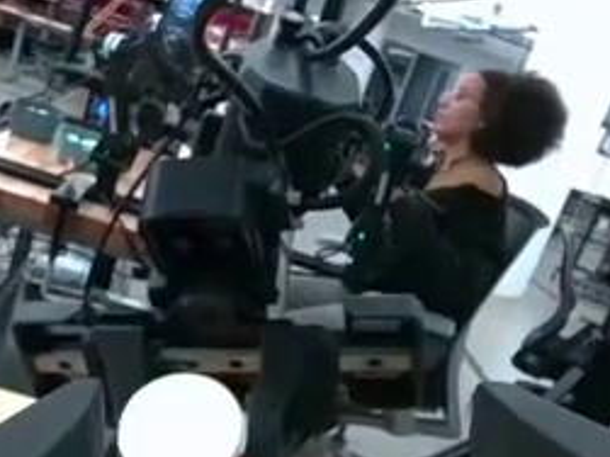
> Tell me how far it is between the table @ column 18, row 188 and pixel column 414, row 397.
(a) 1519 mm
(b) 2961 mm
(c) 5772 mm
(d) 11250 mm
a
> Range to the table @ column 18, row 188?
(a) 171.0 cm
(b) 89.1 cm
a
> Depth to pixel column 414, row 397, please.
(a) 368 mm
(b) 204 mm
a
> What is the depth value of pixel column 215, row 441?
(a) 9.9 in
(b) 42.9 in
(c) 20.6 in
a
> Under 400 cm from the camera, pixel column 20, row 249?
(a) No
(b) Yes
b
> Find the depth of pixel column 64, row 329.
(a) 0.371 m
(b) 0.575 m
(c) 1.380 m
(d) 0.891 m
a
